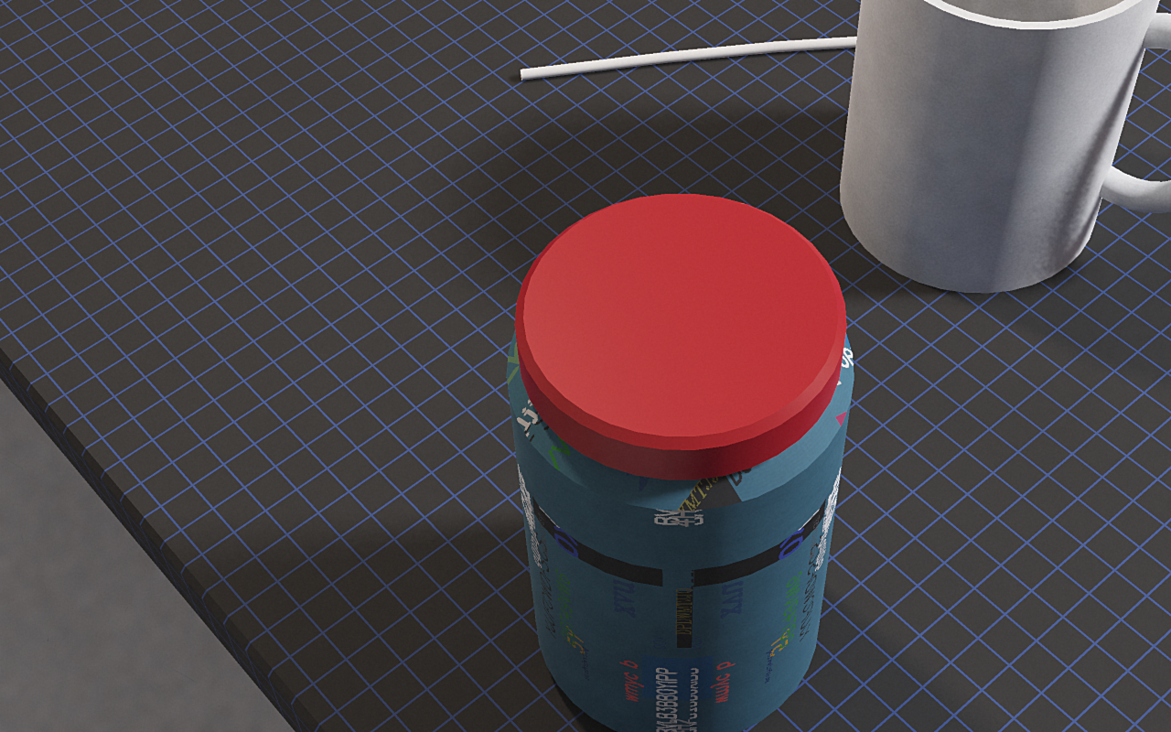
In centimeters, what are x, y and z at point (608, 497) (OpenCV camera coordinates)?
(0.5, 2.8, 37.1)

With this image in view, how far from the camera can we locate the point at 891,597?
0.49 metres

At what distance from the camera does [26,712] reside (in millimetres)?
1399

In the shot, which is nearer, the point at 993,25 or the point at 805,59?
the point at 993,25

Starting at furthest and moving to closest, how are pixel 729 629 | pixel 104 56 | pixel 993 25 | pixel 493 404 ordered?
pixel 104 56
pixel 493 404
pixel 993 25
pixel 729 629

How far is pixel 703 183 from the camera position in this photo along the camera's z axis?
1.938ft

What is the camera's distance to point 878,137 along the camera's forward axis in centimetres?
53.1

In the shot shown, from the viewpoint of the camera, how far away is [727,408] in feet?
1.18

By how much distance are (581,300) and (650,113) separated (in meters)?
0.25

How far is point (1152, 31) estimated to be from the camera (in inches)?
19.41

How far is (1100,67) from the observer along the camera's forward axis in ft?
1.59

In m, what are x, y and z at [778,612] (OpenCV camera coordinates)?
(0.047, 0.060, 0.419)

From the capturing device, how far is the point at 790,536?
0.39m

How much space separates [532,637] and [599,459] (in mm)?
132

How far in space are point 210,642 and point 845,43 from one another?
0.96m

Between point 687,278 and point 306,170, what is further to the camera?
point 306,170

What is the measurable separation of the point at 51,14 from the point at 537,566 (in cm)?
34.9

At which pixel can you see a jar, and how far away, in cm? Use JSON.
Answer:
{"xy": [679, 457], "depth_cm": 35.9}
